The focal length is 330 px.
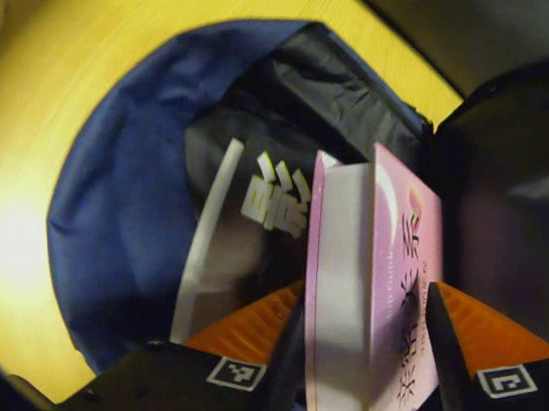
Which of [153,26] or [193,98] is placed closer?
[193,98]

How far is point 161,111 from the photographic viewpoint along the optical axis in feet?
0.524

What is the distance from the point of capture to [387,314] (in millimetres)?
106

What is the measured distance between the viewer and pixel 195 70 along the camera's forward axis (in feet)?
0.497

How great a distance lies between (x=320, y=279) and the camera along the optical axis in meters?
0.117

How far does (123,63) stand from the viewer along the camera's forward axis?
20.4cm

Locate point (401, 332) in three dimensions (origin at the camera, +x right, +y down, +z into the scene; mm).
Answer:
(46, 60, 114)

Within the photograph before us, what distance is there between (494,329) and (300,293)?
7.7cm

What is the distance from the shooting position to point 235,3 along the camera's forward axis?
24.2cm

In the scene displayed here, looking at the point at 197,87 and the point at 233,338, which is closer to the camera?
the point at 233,338

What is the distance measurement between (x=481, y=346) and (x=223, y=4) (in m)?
0.320

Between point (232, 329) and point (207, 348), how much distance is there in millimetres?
16

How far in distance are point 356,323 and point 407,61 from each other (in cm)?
41.0

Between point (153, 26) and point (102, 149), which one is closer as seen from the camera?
point (102, 149)

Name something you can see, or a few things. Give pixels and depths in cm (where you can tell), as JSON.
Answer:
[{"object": "table", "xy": [70, 43]}, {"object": "schoolbag", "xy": [119, 193], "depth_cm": 15.6}]

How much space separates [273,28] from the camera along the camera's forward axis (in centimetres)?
14.6

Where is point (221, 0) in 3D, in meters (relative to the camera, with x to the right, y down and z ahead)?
(-0.065, -0.200, 0.234)

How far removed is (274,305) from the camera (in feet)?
0.408
